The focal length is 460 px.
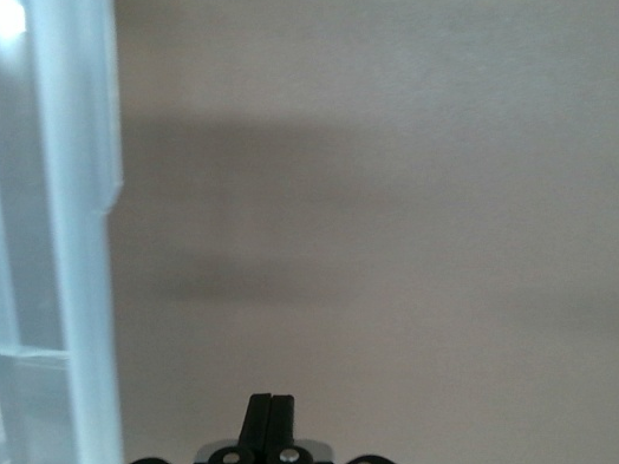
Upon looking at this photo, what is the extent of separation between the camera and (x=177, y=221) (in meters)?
0.307

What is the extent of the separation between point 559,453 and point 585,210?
0.188 metres

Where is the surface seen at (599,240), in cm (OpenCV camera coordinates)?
(18.5, 0.5, 29.3)

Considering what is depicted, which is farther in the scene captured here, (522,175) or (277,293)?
(277,293)

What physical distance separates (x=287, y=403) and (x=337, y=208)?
16.6 centimetres

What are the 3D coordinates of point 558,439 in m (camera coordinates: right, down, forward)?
(0.186, 0.155, 0.335)

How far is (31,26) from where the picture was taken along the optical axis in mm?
266

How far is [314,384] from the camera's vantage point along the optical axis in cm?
33.5

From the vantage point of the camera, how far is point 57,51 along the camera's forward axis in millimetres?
271

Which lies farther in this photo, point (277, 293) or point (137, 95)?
point (277, 293)

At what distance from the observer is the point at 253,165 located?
29.4 centimetres

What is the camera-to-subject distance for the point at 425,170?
0.288m

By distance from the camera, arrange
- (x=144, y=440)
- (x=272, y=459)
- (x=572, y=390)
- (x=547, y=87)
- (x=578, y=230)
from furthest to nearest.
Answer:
(x=144, y=440), (x=572, y=390), (x=578, y=230), (x=547, y=87), (x=272, y=459)

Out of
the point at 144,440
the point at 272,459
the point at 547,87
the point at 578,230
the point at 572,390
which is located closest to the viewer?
the point at 272,459

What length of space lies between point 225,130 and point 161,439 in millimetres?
251

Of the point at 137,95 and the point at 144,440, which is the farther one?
the point at 144,440

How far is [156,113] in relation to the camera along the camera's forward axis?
28.9 cm

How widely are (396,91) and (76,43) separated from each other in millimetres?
193

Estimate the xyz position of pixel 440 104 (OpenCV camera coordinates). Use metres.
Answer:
(0.078, -0.076, 0.277)

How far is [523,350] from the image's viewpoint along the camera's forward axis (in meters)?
0.316

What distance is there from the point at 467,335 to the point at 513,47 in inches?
7.28

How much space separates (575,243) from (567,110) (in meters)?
0.084

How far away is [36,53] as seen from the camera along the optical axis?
26.9 cm
